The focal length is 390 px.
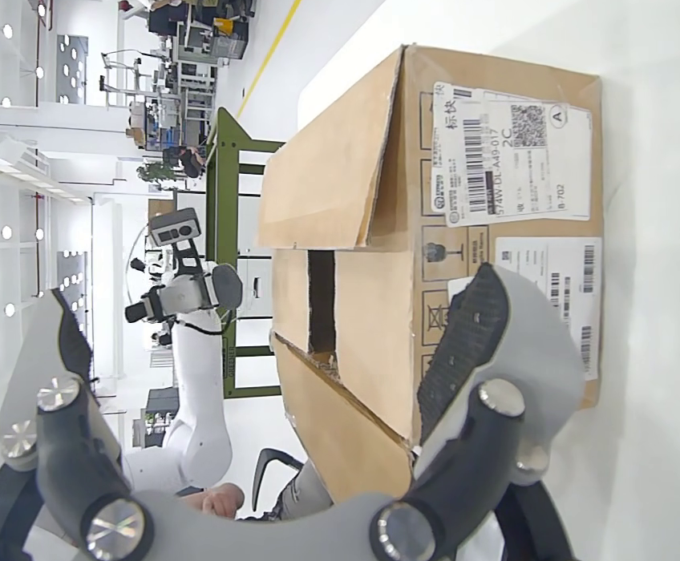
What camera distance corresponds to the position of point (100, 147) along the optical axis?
505.7cm

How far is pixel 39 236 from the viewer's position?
19.928 feet

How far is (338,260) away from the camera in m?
0.319

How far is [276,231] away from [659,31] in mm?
342

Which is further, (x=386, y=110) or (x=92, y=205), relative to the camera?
(x=92, y=205)

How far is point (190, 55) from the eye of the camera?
406.9cm

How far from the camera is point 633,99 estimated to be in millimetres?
266

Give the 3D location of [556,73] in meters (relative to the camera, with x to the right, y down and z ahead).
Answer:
(0.141, -0.136, 0.261)

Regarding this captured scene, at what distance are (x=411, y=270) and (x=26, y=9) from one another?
801.1cm

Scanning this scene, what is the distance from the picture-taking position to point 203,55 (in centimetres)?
405.0

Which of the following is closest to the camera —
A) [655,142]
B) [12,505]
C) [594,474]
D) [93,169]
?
[12,505]

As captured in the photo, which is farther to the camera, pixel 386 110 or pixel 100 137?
pixel 100 137

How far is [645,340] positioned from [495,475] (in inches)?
10.61

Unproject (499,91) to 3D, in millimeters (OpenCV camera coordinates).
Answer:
(97, -116, 242)

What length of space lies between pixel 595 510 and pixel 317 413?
0.231 metres

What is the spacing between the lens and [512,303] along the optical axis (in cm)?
8.6

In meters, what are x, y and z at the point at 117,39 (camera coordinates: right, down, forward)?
(-3.382, -3.704, 5.120)

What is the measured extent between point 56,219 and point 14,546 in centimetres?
788.8

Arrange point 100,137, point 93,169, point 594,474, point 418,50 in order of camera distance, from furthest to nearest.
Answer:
point 93,169, point 100,137, point 594,474, point 418,50

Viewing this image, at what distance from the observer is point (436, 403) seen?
9.2 centimetres

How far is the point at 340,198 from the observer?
0.272m

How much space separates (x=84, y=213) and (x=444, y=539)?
7.700 meters

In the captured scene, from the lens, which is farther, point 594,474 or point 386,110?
point 594,474
